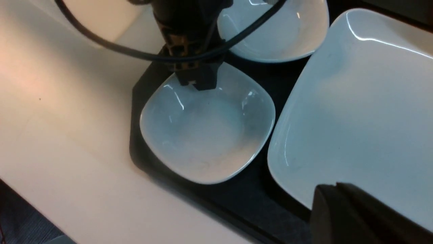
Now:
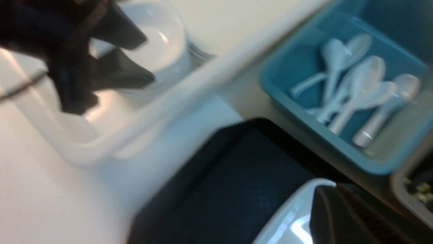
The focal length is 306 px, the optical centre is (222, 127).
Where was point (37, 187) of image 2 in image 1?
[9, 93]
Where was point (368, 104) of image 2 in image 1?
out of view
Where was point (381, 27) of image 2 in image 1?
out of view
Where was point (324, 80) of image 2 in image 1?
out of view
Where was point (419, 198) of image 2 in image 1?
out of view
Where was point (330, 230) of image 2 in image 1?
on the gripper
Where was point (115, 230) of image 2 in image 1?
[105, 119]
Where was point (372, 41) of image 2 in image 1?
out of view
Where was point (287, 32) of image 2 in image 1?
out of view
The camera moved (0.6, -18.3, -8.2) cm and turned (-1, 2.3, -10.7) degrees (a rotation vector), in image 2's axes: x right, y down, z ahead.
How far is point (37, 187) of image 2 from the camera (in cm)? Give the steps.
Same point in image 1: (9, 93)
Lens distortion: small
With the camera's turn undone = (9, 93) rotated by (1, -2.3, 10.7) degrees = (1, 45)
Disparity in y = 45 − 187 = -142 px
Pixels from centre = 45 − 127 = -82 px
Depth = (focal length × move down − pixels from centre × move ahead) ÷ disparity = (306 × (-18.3) − (-82) × (-8.2)) ÷ (-142) = (-5599.8 − 672.4) ÷ (-142) = -6272.2 ÷ (-142) = 44.2 cm
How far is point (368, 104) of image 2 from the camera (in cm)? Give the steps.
Same point in image 1: out of view, so can't triangulate
Depth by eye ≈ 48.2 cm
